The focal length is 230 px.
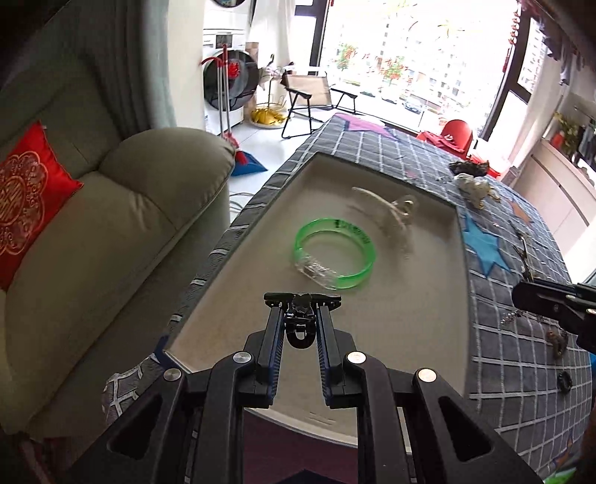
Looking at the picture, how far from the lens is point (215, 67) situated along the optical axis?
1053 millimetres

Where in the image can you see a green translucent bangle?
[335, 253]

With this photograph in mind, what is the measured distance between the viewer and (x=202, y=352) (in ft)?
0.488

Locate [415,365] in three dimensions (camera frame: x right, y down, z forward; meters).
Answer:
(0.095, 0.092, 0.157)

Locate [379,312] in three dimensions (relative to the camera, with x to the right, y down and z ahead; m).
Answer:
(0.068, 0.050, 0.185)

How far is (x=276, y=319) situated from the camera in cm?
10.8

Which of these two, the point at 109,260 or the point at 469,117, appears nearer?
the point at 109,260

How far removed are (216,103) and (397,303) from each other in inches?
65.44

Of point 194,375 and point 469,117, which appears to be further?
point 469,117

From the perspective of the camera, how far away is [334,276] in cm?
18.6

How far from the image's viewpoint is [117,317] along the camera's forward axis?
0.339 metres

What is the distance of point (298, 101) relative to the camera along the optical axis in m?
1.283

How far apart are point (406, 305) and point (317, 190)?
173 mm

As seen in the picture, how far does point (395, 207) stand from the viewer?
0.231 m

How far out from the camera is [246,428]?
0.395 feet

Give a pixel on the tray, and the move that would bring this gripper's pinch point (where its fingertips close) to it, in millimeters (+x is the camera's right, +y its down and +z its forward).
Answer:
(238, 298), offset (-49, 0, 48)

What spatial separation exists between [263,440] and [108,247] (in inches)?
15.52

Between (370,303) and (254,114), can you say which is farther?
(254,114)

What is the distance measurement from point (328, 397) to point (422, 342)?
0.476ft
